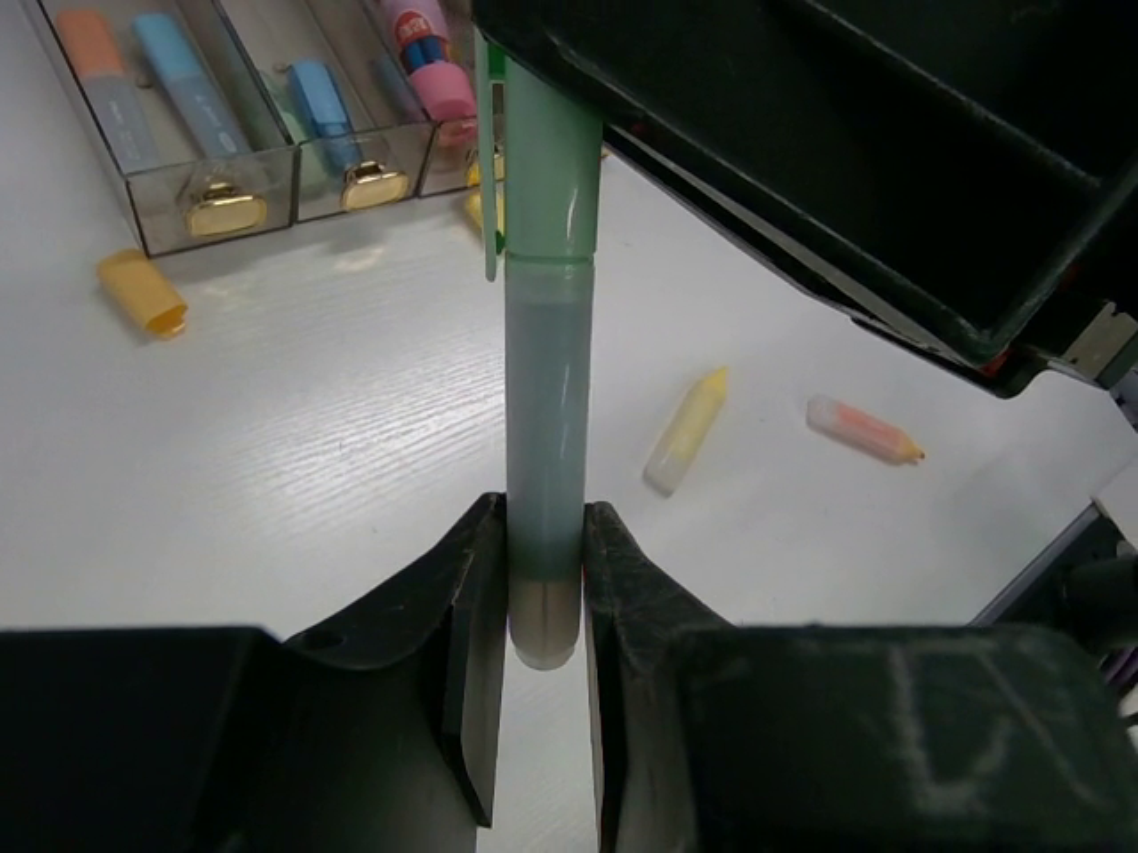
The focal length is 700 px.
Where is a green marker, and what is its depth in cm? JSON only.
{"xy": [552, 132], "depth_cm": 9.4}
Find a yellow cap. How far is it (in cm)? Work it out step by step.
Pixel: (132, 279)
Edges: (124, 311), (163, 277)
Size in pixels = sqrt((163 - 124)^2 + (311 - 277)^2) = 52 px
Real size: about 2.4 cm
Depth = focal length * real size / size in pixels = 700 * 2.4 / 52 = 32.3 cm
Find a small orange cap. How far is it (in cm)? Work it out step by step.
Pixel: (84, 31)
Edges: (66, 54), (112, 36)
Size in pixels = sqrt((112 - 66)^2 + (54 - 36)^2) = 49 px
Real size: about 2.5 cm
Depth = focal length * real size / size in pixels = 700 * 2.5 / 49 = 35.7 cm
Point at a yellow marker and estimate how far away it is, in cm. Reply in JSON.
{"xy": [678, 448], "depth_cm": 43.6}
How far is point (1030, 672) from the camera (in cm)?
3.4
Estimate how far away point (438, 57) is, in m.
0.431
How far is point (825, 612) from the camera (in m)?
0.442
